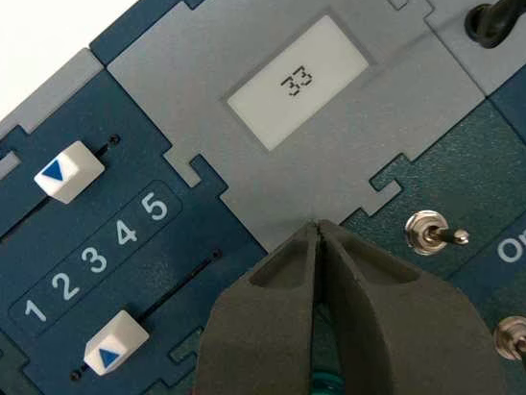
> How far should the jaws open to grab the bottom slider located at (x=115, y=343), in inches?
0.5in
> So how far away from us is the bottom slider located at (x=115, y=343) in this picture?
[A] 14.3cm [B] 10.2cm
[A] 14.3cm
